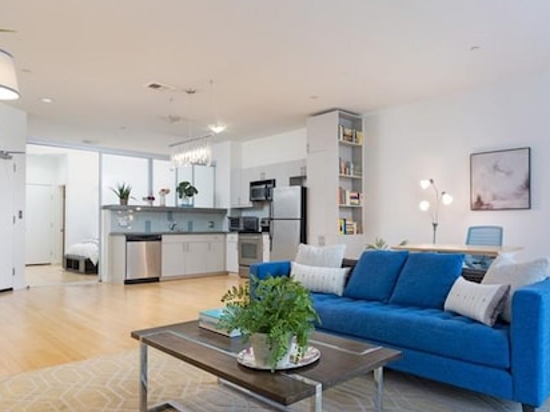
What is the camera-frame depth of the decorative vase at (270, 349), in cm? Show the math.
Edges: (249, 341), (294, 341)
Real size parallel to the image plane ≈ 19.0 cm
Size in the image = 294 - 249 = 45 px
Focal length ≈ 430 px
Depth = focal length * real size / size in the image = 430 * 19.0 / 45 = 181.6 cm
